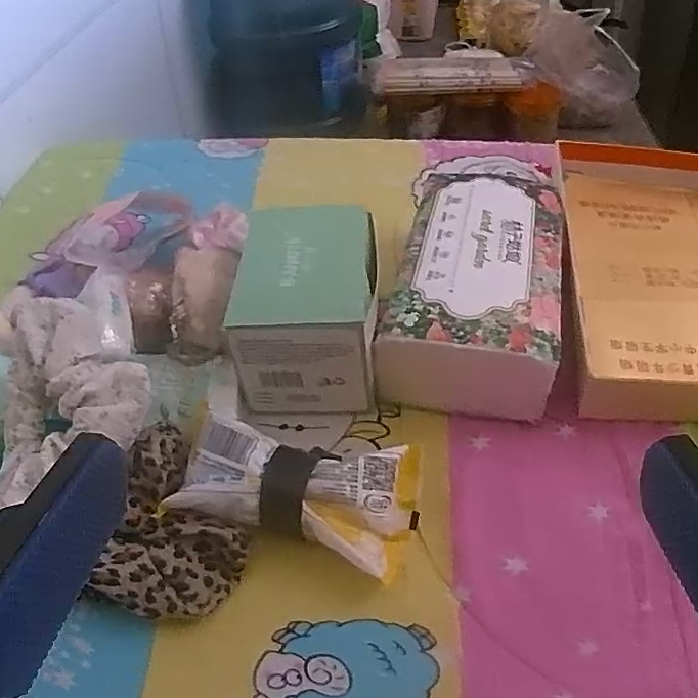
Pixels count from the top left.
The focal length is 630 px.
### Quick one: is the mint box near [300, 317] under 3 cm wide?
no

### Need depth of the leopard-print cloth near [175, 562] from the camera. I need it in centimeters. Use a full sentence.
Seen from the camera, the leopard-print cloth near [175, 562] lies at a depth of 24.1 cm.

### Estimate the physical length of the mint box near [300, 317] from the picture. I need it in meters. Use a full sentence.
The actual length of the mint box near [300, 317] is close to 0.106 m.

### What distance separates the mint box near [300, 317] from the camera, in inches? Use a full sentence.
The camera is separated from the mint box near [300, 317] by 10.9 in.

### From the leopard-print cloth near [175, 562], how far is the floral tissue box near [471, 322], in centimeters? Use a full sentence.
Between the leopard-print cloth near [175, 562] and the floral tissue box near [471, 322], the distance is 17.2 cm.

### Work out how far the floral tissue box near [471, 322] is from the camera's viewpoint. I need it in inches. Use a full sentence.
From where the picture was taken, the floral tissue box near [471, 322] is about 11.2 in away.

